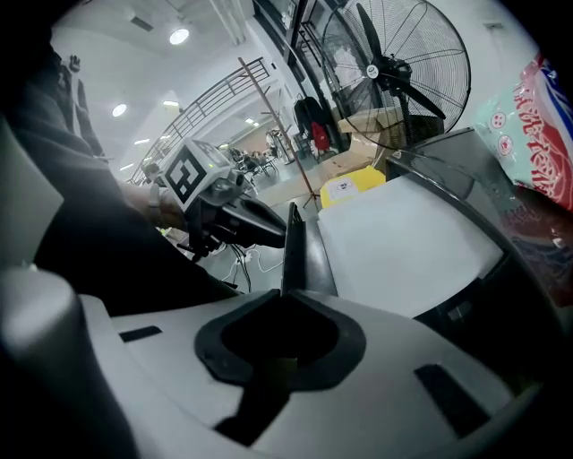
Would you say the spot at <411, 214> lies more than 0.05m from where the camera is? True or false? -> True
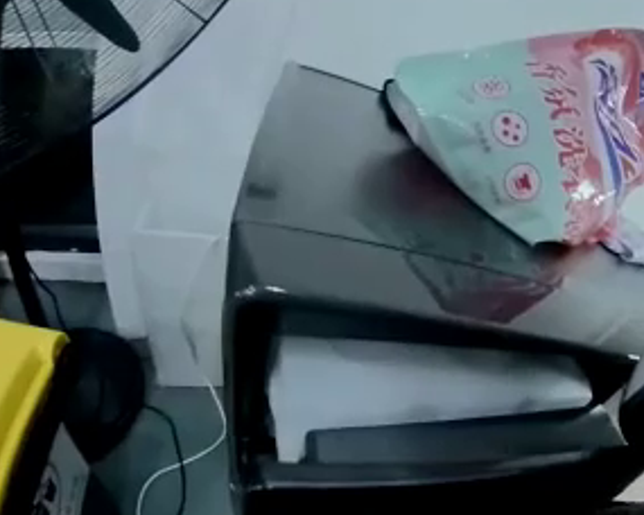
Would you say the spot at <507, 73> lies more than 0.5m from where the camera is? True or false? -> False
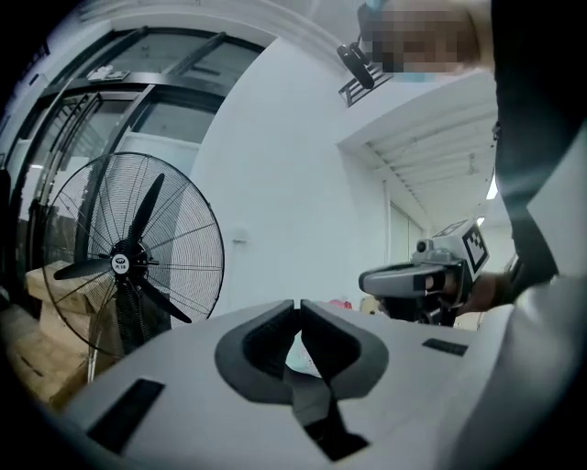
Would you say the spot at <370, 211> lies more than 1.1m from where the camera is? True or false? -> True
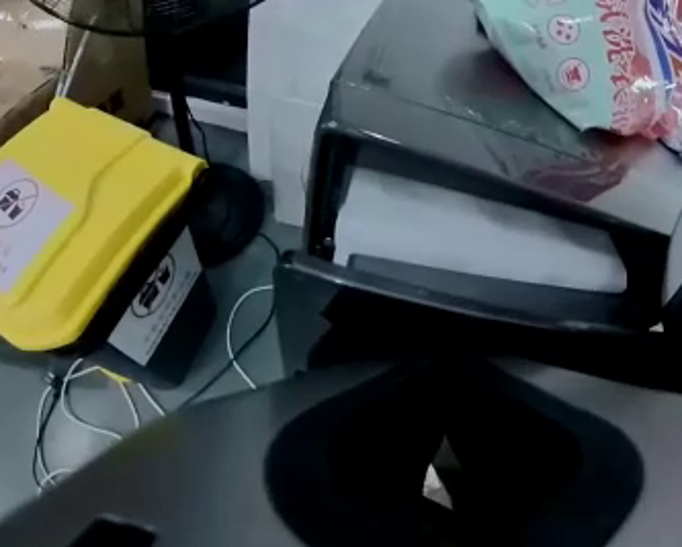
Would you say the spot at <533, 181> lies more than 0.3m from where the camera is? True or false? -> False
